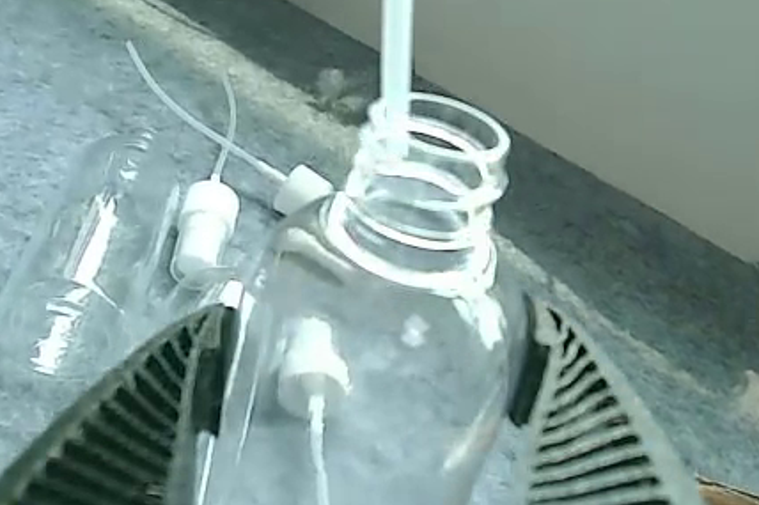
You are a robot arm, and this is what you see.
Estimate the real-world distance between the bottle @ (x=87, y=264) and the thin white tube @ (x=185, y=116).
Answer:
approx. 11.7 cm
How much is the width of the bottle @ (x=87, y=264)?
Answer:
approx. 4.7 cm
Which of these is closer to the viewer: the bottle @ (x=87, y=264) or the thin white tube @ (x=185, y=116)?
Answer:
the bottle
